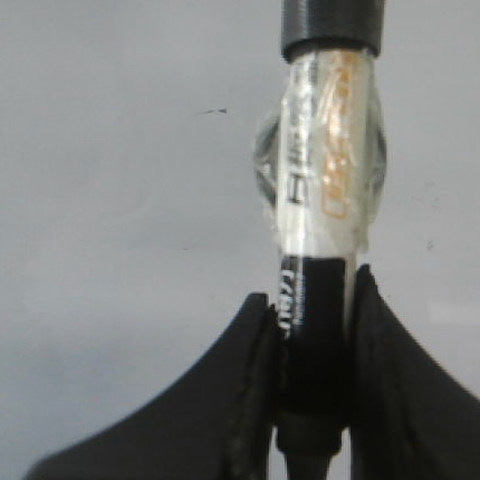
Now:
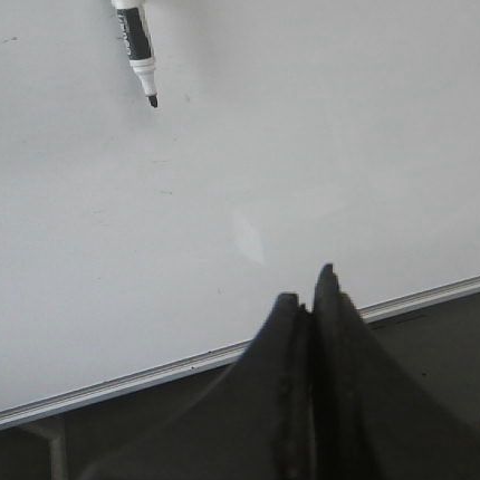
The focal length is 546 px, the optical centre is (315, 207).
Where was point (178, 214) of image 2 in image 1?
hidden
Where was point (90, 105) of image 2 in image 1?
hidden
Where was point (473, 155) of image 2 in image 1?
out of view
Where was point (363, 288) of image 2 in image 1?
out of view
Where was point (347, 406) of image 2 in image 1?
on the gripper
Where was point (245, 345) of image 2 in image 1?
out of view
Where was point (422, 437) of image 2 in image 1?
on the gripper
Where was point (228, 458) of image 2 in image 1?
on the gripper
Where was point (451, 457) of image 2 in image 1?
on the gripper
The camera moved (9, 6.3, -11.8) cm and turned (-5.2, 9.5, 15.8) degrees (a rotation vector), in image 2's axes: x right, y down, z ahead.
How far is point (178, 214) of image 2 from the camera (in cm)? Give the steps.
Same point in image 1: hidden, so can't triangulate
Depth ≈ 39.7 cm
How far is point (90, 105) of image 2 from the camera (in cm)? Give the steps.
Same point in image 1: hidden, so can't triangulate
Depth ≈ 34.6 cm
